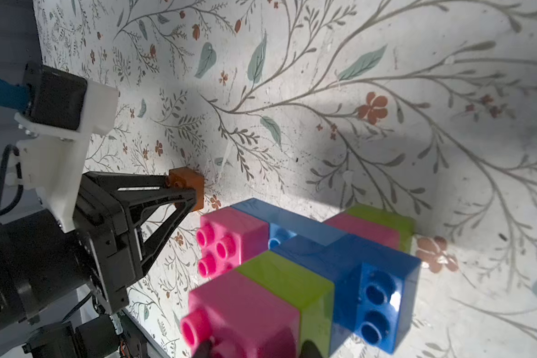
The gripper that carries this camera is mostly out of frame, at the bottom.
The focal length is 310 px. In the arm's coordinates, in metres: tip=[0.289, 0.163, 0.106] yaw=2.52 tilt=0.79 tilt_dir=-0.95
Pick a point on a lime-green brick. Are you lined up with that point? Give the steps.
Lime-green brick: at (300, 287)
Going straight down, the gripper lands at: (263, 357)
Gap right in the picture ~ 0.000 m
Gap up in the picture ~ 0.015 m
Picture right, in the arm's axes = (cos(yaw), sin(yaw)) = (cos(2.52), sin(2.52)) = (-0.813, 0.582)
Picture up, in the arm's axes = (-sin(yaw), cos(yaw)) = (-0.582, -0.813)
Move = gap right * picture right + gap up * picture up = 0.000 * (-0.813, 0.582) + 0.015 * (-0.582, -0.813) = (-0.009, -0.012) m
New position = tip + move = (0.289, 0.163) + (-0.009, -0.012) = (0.280, 0.151) m
Distance to move = sqrt((-0.009)**2 + (-0.012)**2) = 0.015 m
Lined up (within 0.02 m)? 0.015 < 0.02, so yes
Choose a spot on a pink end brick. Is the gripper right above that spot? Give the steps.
Pink end brick: at (239, 316)
Going straight down, the gripper lands at: (263, 357)
Gap right in the picture ~ -0.004 m
Gap up in the picture ~ 0.014 m
Picture right, in the arm's axes = (cos(yaw), sin(yaw)) = (cos(2.52), sin(2.52)) = (-0.813, 0.582)
Picture up, in the arm's axes = (-sin(yaw), cos(yaw)) = (-0.582, -0.813)
Move = gap right * picture right + gap up * picture up = -0.004 * (-0.813, 0.582) + 0.014 * (-0.582, -0.813) = (-0.005, -0.014) m
New position = tip + move = (0.289, 0.163) + (-0.005, -0.014) = (0.284, 0.149) m
Distance to move = sqrt((-0.005)**2 + (-0.014)**2) = 0.015 m
Lined up (within 0.02 m)? 0.015 < 0.02, so yes
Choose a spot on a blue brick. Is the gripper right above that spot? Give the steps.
Blue brick: at (373, 274)
Going straight down, the gripper lands at: (263, 357)
Gap right in the picture ~ 0.013 m
Gap up in the picture ~ 0.013 m
Picture right, in the arm's axes = (cos(yaw), sin(yaw)) = (cos(2.52), sin(2.52)) = (-0.813, 0.582)
Picture up, in the arm's axes = (-sin(yaw), cos(yaw)) = (-0.582, -0.813)
Move = gap right * picture right + gap up * picture up = 0.013 * (-0.813, 0.582) + 0.013 * (-0.582, -0.813) = (-0.018, -0.003) m
New position = tip + move = (0.289, 0.163) + (-0.018, -0.003) = (0.271, 0.160) m
Distance to move = sqrt((-0.018)**2 + (-0.003)**2) = 0.018 m
Lined up (within 0.02 m)? 0.018 < 0.02, so yes
